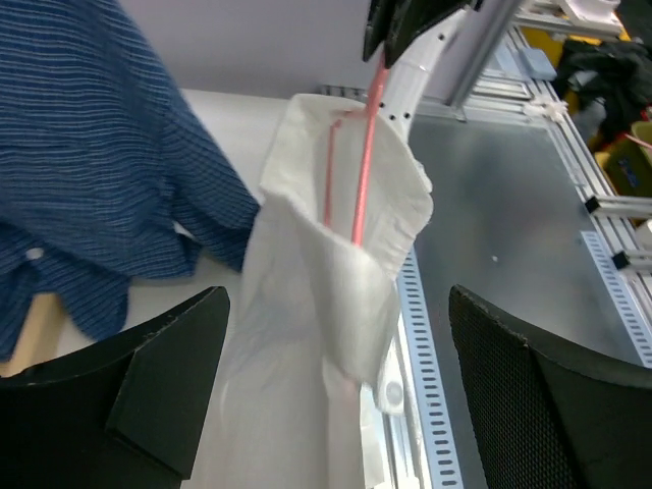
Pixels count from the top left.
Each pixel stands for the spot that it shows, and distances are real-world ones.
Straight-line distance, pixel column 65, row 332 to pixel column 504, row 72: 1.061 m.
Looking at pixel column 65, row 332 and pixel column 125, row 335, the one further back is pixel column 65, row 332.
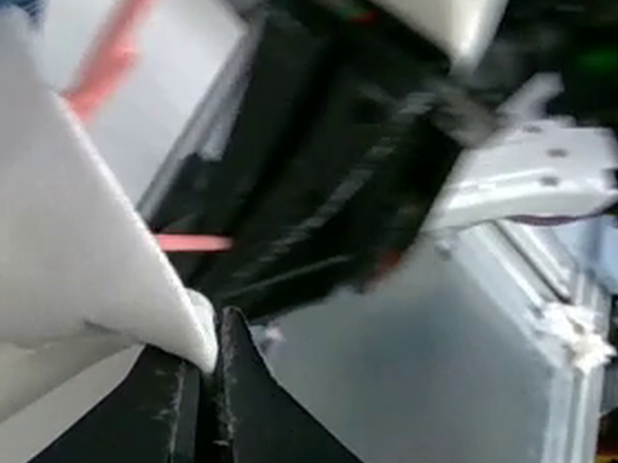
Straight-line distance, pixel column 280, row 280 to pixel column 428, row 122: 0.069 m.
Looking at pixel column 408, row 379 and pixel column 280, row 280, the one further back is pixel column 408, row 379.
